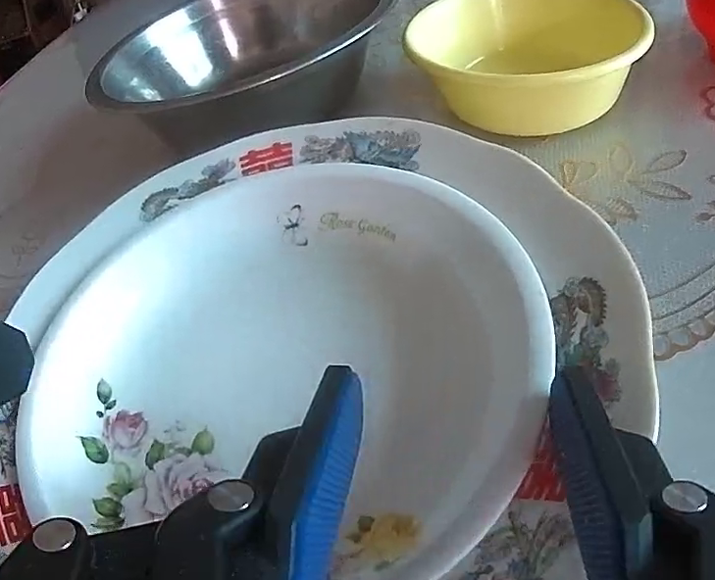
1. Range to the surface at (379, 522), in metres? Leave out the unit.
0.137
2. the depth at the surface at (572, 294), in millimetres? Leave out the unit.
145
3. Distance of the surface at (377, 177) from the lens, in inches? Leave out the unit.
7.5
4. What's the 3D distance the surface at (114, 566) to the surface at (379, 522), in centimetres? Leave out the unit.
7.5
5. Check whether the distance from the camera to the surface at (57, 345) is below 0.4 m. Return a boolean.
true
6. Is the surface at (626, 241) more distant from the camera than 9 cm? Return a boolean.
true
